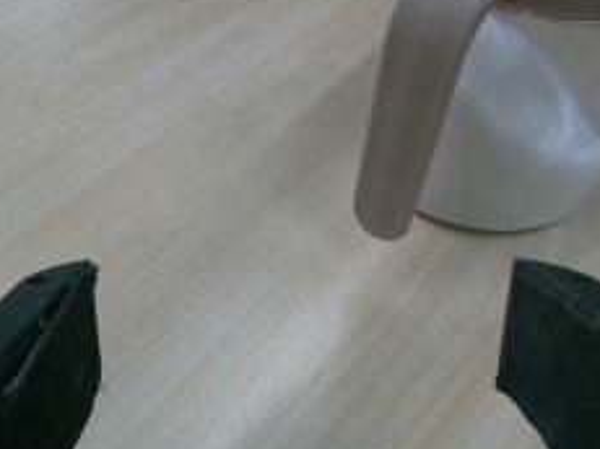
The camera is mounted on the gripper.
- Work out which of the jar @ (538, 97) and the spot at (79, 37) is closer to the camera.
= jar @ (538, 97)
- Work out which of the spot at (63, 390) and the spot at (393, 320) is closer to the camera.
= spot at (63, 390)
- Work out which of the spot at (16, 112) and the spot at (338, 375) is closer to the camera.
= spot at (338, 375)
